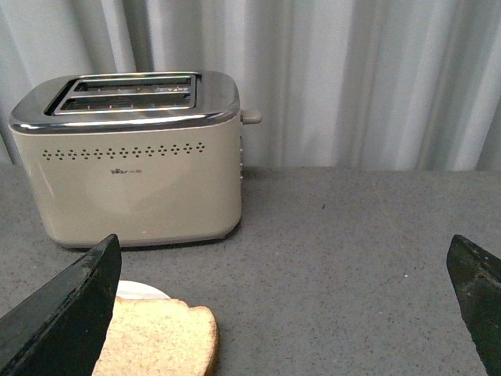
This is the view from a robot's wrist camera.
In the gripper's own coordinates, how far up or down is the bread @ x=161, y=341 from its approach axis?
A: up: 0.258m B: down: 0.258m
B
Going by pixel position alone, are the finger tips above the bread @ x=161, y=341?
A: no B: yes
B
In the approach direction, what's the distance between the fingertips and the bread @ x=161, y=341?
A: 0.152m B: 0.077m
A
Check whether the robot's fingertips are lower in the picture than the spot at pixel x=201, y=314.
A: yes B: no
B
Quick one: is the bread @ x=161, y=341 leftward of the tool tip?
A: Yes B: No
A
